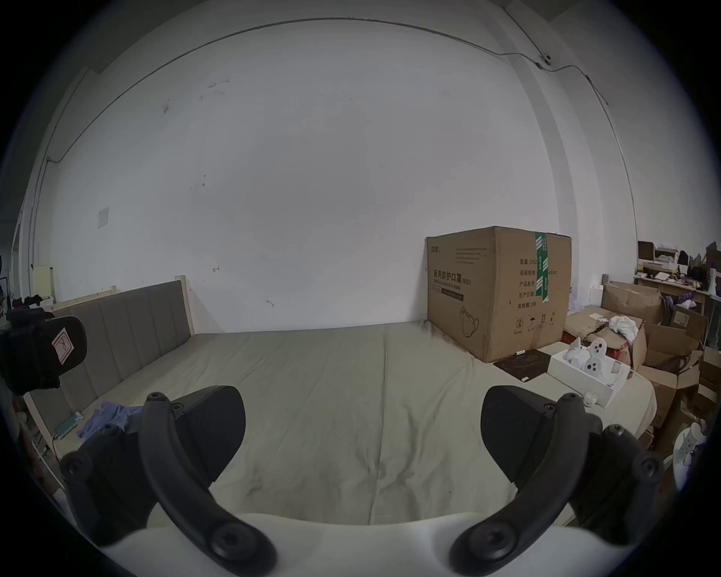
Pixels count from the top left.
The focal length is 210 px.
Query: How much distance lies between point 439,247 and point 335,396, point to point in inches? Just the number.
Result: 34.0
Query: Who is nearer to the camera, point 439,247 or point 388,434?
Result: point 388,434
Query: How far is point 266,123 from me, looking through this camera in inches? Just the number.
Result: 38.5
